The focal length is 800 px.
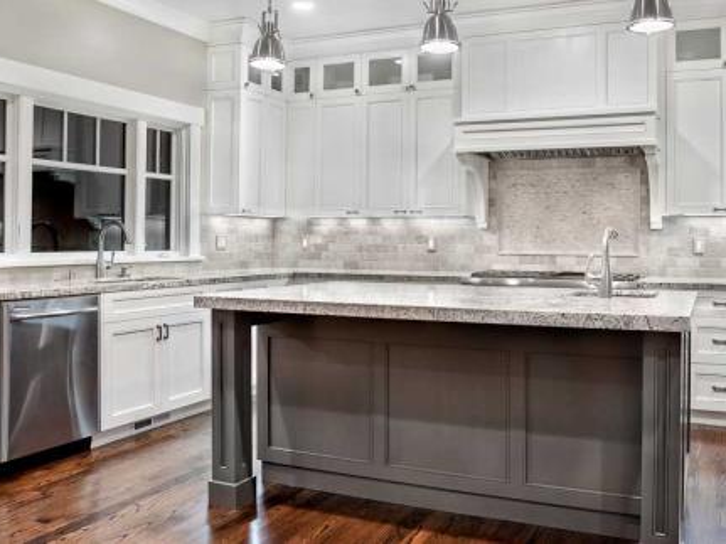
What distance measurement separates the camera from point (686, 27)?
497cm

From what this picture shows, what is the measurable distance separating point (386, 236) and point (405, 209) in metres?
0.48

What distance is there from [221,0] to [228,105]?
0.79 metres

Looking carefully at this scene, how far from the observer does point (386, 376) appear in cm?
326

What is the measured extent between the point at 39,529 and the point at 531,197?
3882 mm

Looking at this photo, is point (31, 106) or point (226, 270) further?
point (226, 270)

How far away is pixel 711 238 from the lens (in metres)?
5.22

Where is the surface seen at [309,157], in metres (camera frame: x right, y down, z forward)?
(-0.41, -0.91, 6.37)

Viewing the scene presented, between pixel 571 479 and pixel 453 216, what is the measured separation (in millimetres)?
3193

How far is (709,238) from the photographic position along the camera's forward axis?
5.22 metres

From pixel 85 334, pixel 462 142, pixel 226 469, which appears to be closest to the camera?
pixel 226 469

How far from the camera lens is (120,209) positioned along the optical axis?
17.6ft

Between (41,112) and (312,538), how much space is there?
3071 millimetres

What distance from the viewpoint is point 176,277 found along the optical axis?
5.39 m

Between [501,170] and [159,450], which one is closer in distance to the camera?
[159,450]

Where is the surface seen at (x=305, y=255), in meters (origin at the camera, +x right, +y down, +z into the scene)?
(-0.47, -0.14, 6.76)

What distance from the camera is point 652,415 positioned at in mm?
2526

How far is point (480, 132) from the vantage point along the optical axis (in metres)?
5.38

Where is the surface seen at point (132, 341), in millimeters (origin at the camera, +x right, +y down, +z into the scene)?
(-1278, 386, 4601)

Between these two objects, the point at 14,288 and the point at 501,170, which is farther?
the point at 501,170

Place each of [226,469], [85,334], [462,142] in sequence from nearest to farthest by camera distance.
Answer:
[226,469] < [85,334] < [462,142]

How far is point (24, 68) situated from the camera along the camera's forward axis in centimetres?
446

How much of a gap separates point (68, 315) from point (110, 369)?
44 centimetres
